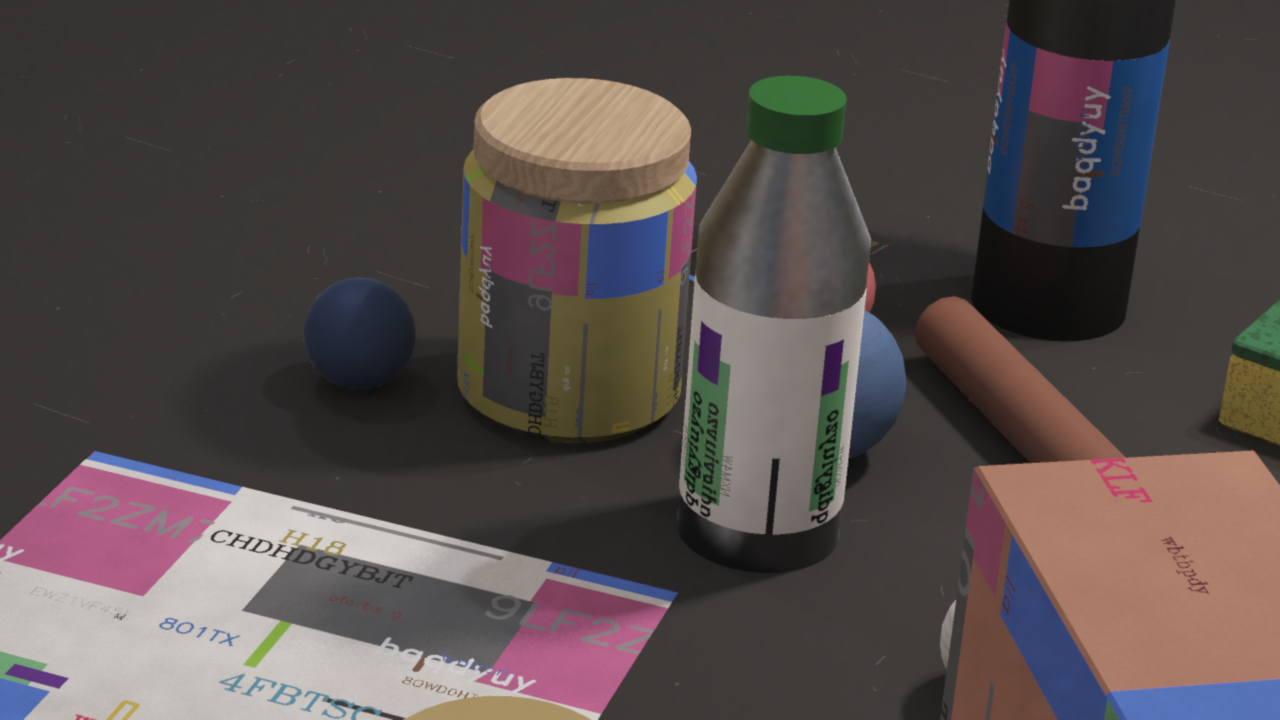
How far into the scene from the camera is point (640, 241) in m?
0.96

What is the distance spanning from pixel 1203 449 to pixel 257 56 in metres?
0.48

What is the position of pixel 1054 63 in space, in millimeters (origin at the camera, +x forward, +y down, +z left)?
(1036, -107, -150)

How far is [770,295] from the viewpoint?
34.84 inches

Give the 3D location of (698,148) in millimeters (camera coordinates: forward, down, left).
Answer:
(1221, -90, -25)

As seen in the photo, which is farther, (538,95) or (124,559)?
(538,95)

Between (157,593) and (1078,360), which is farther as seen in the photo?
(1078,360)

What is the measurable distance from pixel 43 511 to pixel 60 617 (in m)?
0.06

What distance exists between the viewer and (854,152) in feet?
4.03

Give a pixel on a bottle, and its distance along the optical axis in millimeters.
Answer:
(775, 340), 892 millimeters

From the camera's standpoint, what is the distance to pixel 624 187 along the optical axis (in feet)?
3.12

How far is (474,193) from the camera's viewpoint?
0.97m

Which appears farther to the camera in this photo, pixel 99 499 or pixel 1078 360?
pixel 1078 360

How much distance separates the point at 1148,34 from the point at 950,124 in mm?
232

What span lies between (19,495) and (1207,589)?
50.7 centimetres

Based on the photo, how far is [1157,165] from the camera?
123.3cm

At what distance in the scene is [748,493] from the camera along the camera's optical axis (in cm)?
92.0

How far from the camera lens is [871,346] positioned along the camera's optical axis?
3.179 feet
